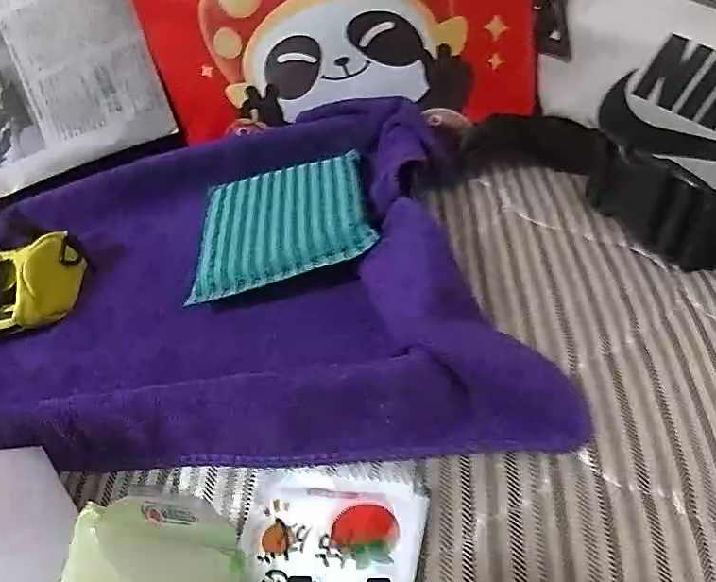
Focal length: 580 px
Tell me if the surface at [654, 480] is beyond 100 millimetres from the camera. yes
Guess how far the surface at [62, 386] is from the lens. 25.9 centimetres or so.
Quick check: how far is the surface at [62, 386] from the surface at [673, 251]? roughly 30.5 centimetres
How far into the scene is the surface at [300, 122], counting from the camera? It's 34.7 centimetres away.
